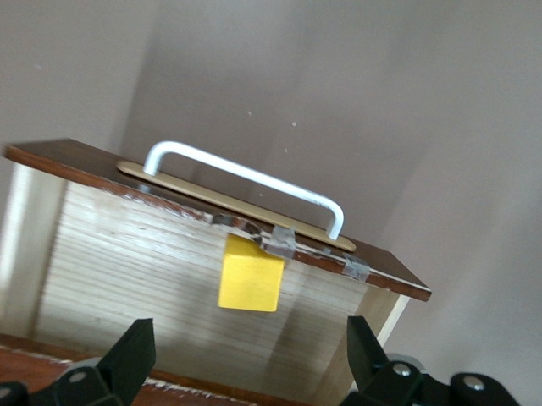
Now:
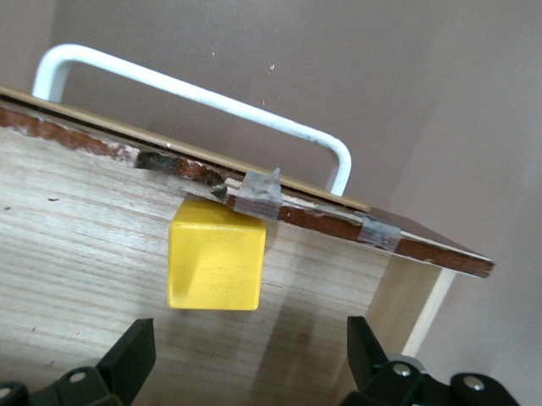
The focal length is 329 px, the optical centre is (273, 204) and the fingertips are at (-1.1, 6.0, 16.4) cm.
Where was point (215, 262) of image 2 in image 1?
[250, 280]
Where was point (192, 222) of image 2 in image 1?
[237, 254]
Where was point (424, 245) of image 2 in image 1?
[385, 279]
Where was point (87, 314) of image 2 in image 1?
[157, 305]
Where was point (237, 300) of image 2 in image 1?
[262, 305]
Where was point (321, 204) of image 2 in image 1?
[320, 248]
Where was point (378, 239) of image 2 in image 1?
[354, 274]
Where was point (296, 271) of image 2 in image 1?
[303, 285]
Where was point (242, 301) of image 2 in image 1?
[266, 305]
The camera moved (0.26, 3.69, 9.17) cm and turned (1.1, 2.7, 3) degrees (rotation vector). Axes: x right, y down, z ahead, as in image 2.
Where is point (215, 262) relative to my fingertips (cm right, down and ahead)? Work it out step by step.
Same point in image 1: (250, 280)
Lens distortion: small
With the camera's turn undone = (250, 280) rotated by (-1.1, -2.7, -3) degrees = (238, 289)
Disparity in y = 289 − 262 = 27 px
Pixels from centre = 289 − 204 = 85 px
Depth = (focal length × move down − pixels from centre × move ahead) / disparity = (329 × 3.69 − 85 × 9.17) / 27 = (1214.01 − 779.45) / 27 = 434.56 / 27 = 16.1 cm
Right of the camera = (x − centre x) × depth / focal length = (215 − 273) × 16.1 / 329 = -2.8 cm
Down from the camera = (y − centre y) × depth / focal length = (262 − 204) × 16.1 / 329 = 2.8 cm
Offset = (right, down, depth) − fingertips = (-2.8, 2.8, 16.1) − (-1.1, 6.0, 16.4) = (-1.7, -3.2, -0.3) cm
Is that point where the fingertips would close? no
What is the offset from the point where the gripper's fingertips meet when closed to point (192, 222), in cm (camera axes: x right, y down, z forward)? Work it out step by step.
Same point in image 1: (237, 254)
Lens distortion: small
With the camera's turn undone = (237, 254) rotated by (-1.1, -2.7, -3) degrees = (224, 263)
Disparity in y = 263 − 222 = 41 px
Pixels from centre = 263 − 204 = 59 px
Depth = (focal length × move down − pixels from centre × move ahead) / disparity = (329 × 3.69 − 59 × 9.17) / 41 = (1214.01 − 541.03) / 41 = 672.98 / 41 = 16.4 cm
Right of the camera = (x − centre x) × depth / focal length = (192 − 273) × 16.4 / 329 = -4.0 cm
Down from the camera = (y − centre y) × depth / focal length = (222 − 204) × 16.4 / 329 = 0.9 cm
Offset = (right, down, depth) − fingertips = (-4.0, 0.9, 16.4) − (-1.1, 6.0, 16.4) = (-2.9, -5.1, 0.0) cm
Is that point where the fingertips would close? no
